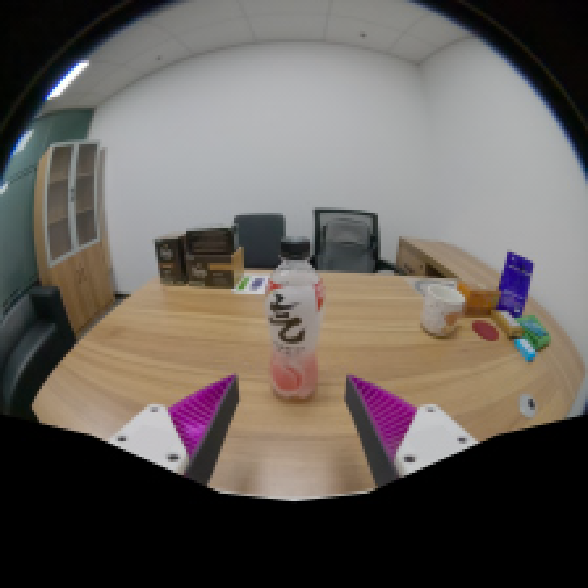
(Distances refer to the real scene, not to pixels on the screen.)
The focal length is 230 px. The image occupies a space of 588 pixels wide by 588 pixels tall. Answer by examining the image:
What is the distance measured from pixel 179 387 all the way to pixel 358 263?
3.759ft

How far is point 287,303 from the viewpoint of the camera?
9.00 inches

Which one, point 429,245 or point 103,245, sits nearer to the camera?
point 429,245

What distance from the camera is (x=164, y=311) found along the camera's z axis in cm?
50.4

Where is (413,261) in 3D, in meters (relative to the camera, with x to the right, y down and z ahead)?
(0.693, -0.187, 1.204)

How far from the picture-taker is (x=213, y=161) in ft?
5.004

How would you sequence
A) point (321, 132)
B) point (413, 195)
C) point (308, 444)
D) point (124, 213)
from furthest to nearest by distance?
point (124, 213) → point (413, 195) → point (321, 132) → point (308, 444)

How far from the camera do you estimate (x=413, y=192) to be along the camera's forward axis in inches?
61.28

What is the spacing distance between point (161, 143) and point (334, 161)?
1.520 m

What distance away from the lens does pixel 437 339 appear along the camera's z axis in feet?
1.334

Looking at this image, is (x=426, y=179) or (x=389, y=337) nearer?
(x=389, y=337)

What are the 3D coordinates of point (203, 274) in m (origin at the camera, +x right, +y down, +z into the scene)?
(-0.255, -0.053, 0.608)

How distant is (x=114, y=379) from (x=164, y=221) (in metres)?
1.848

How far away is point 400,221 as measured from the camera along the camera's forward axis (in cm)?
166.7

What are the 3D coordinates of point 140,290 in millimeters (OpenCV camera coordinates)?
(-493, -10, 614)

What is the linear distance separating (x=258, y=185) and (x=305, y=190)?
0.364 meters

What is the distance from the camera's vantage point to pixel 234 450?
0.216 metres

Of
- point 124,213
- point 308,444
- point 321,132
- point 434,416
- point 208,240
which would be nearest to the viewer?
point 434,416

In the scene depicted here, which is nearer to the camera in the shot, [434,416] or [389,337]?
[434,416]

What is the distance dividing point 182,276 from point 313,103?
64.67 inches

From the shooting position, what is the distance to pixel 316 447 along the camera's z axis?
8.84 inches

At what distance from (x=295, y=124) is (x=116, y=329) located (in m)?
1.733

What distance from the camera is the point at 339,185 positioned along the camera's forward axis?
1.585 meters
